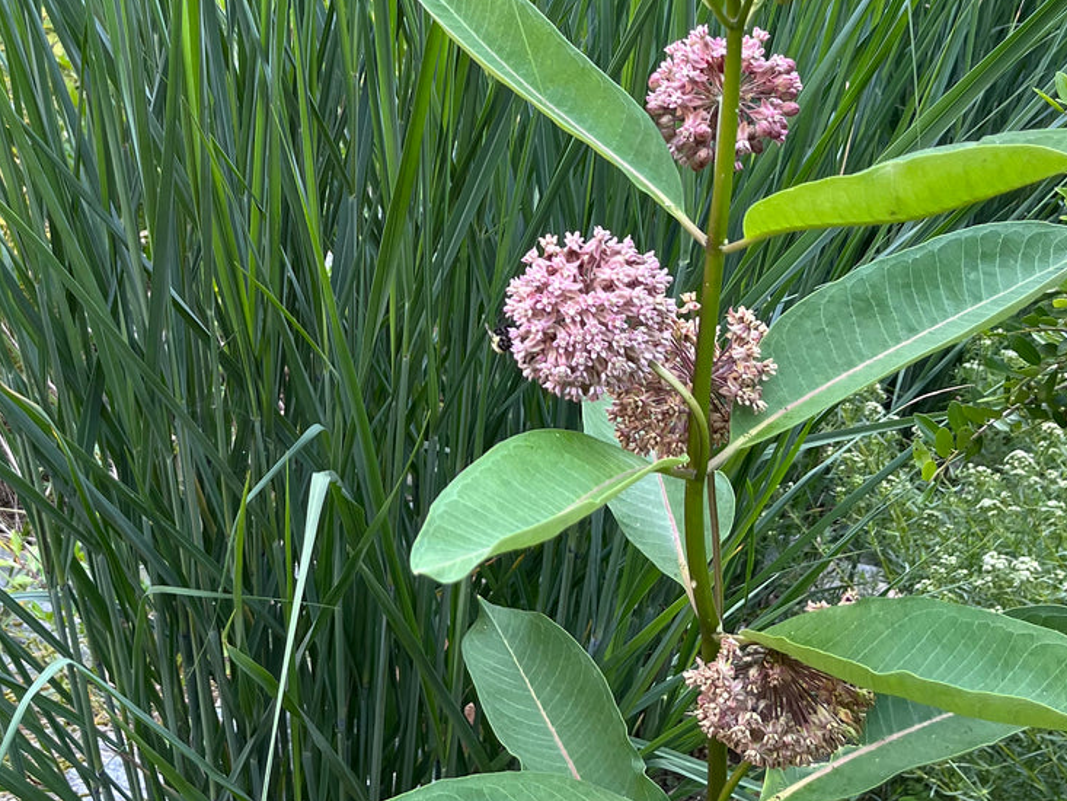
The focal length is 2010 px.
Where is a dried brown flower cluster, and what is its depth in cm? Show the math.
Location: (775, 707)
Edge pixels: (689, 683), (862, 731)
Size in the image = √((862 − 689)² + (731 − 683)²) = 180 px
Actual size ≈ 6.4 cm
Depth = focal length × actual size ÷ size in the image = 2010 × 6.4 ÷ 180 = 71.5 cm
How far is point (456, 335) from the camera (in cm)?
98.9
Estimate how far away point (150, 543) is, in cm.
99.3
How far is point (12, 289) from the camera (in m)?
1.001
